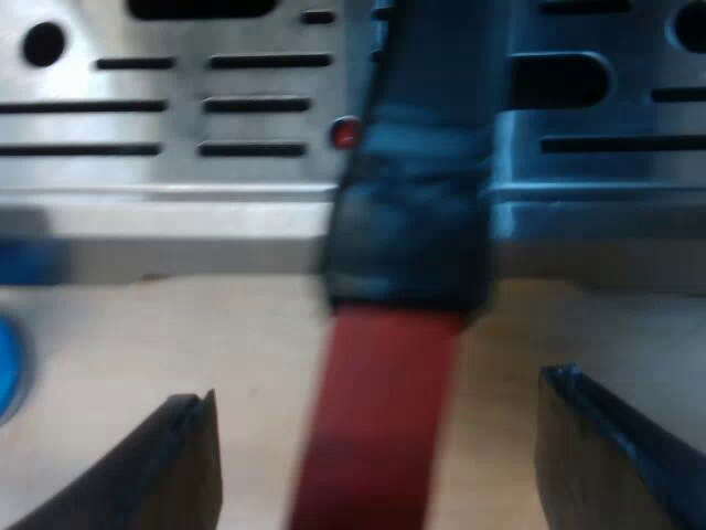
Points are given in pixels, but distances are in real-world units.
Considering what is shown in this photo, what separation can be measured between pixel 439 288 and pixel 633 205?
129 millimetres

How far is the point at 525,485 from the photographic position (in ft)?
0.79

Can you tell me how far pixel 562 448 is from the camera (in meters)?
0.10

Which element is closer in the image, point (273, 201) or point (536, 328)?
point (273, 201)

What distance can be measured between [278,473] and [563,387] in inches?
6.71

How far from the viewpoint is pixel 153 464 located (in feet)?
0.29

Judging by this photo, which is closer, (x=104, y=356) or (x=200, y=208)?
(x=200, y=208)

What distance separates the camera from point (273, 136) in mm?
223

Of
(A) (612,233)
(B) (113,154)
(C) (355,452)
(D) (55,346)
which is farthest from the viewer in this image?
(D) (55,346)

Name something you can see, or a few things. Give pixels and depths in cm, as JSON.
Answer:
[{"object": "dark handle", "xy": [415, 222], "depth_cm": 9.9}]

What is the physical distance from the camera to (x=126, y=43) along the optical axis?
0.24 metres

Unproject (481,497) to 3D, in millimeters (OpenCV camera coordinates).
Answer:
(42, 79, 242)

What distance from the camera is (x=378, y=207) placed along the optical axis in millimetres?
100

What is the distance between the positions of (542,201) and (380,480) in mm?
134

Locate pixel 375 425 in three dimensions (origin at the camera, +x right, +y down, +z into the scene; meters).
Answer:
(0.002, 0.021, 0.096)

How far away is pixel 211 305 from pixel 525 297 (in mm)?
124

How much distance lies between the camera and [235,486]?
0.831 feet

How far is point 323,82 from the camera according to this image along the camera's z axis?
22.6 centimetres
